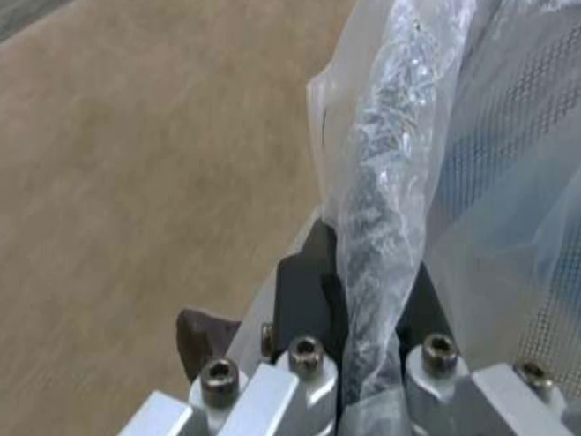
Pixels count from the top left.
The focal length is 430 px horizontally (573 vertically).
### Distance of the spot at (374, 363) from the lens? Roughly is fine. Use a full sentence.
The spot at (374, 363) has a depth from the camera of 10 cm.

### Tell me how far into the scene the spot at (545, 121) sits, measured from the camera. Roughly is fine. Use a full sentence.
Relative to the camera, the spot at (545, 121) sits at a depth of 18 cm.

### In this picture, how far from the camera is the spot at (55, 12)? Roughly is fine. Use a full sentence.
The picture puts the spot at (55, 12) at a depth of 58 cm.

